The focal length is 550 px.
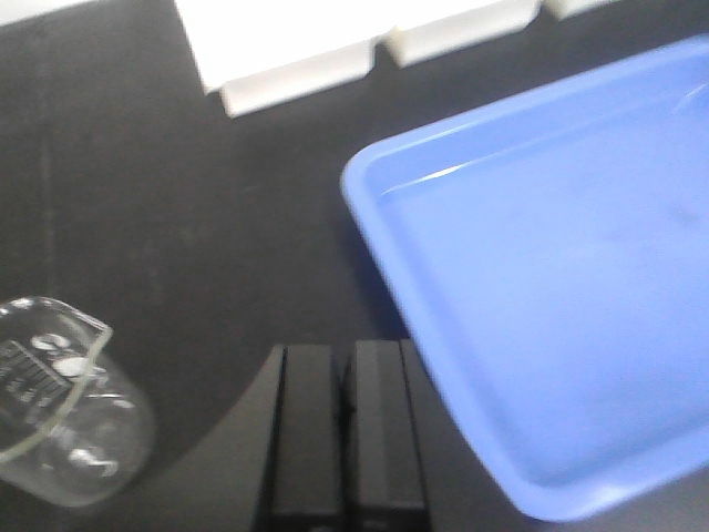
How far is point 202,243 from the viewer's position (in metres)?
0.395

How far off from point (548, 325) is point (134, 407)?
24.0 cm

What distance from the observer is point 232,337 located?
0.348 meters

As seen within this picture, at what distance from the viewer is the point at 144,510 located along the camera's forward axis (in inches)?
2.49

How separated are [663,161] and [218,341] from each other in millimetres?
337

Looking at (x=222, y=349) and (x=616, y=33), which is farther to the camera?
(x=616, y=33)

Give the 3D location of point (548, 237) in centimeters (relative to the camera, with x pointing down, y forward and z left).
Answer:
(-0.3, 36.8, -13.8)

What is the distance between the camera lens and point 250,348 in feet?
1.121

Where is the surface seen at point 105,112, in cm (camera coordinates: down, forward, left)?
(-11.7, 49.6, 21.5)

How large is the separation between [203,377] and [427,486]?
0.281 metres

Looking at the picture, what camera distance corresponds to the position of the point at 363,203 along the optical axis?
36.3 centimetres

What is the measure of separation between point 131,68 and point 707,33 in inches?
20.82

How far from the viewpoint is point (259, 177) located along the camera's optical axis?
429 millimetres

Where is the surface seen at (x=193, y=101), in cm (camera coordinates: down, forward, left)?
(-12.7, 49.4, 13.5)

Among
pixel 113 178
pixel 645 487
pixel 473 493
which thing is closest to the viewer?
pixel 473 493

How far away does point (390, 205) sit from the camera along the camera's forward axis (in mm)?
396

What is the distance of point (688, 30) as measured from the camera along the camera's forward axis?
485 mm

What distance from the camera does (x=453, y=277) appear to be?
0.357 m

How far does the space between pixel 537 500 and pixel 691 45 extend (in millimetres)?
368

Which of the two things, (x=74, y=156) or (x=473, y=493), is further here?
(x=74, y=156)

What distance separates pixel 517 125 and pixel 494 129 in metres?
0.019

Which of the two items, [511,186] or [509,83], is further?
[509,83]

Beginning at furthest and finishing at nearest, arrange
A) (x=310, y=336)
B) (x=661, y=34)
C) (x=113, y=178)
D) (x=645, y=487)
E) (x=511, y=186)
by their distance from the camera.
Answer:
(x=661, y=34) > (x=113, y=178) > (x=511, y=186) > (x=310, y=336) > (x=645, y=487)
